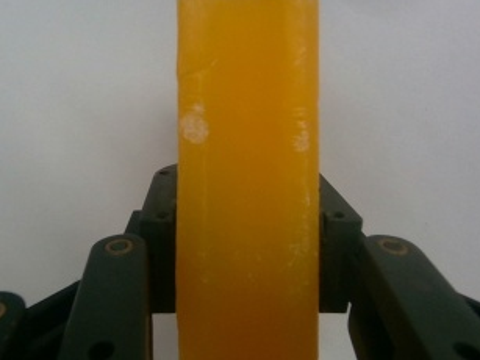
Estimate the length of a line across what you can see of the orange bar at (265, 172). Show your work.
True size ~ 3.1 cm
Endpoints: (179, 172), (318, 172)
Size in the image = 318 - 179 = 139 px
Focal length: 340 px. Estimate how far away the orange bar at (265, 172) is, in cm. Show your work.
Depth = focal length * true size / size in the image = 340 * 3.1 / 139 = 7.6 cm
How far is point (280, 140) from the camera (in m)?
0.07
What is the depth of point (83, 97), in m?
0.17
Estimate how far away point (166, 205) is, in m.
0.09
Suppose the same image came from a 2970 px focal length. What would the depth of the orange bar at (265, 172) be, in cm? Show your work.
Depth = focal length * true size / size in the image = 2970 * 3.1 / 139 = 66.2 cm
